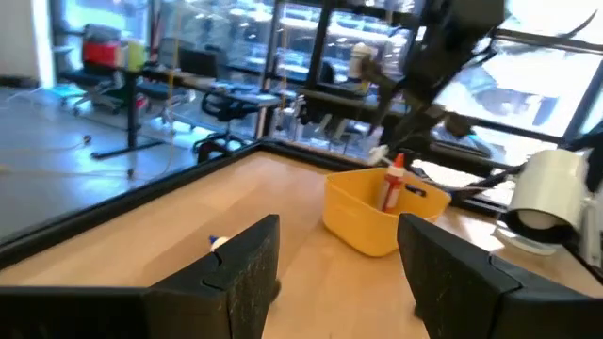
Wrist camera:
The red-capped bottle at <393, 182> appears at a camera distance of 0.54 meters.
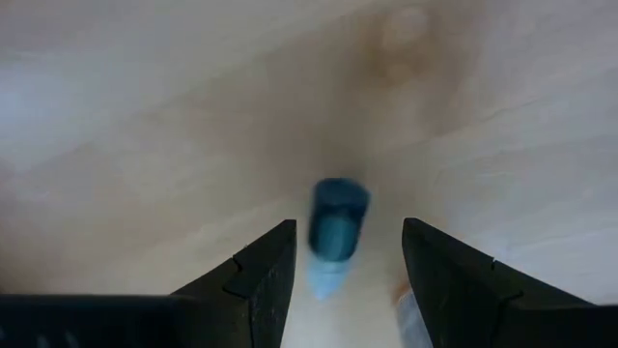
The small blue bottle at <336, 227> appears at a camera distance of 0.10 meters.
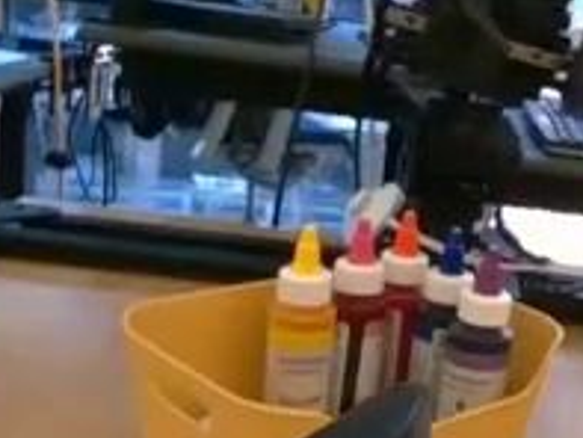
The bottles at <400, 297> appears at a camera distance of 0.53 meters.
